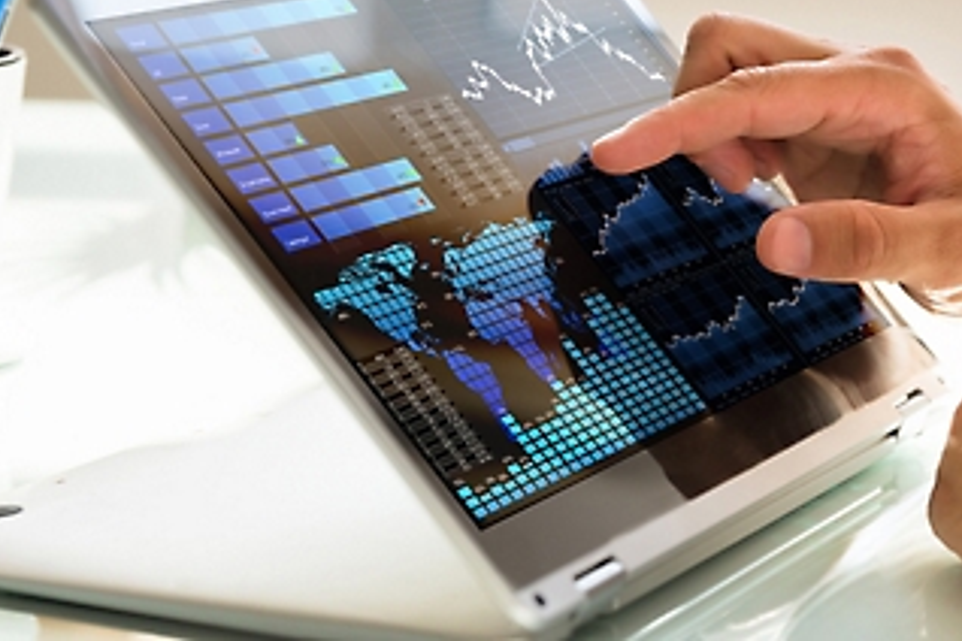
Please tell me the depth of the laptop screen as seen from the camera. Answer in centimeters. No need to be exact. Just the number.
103
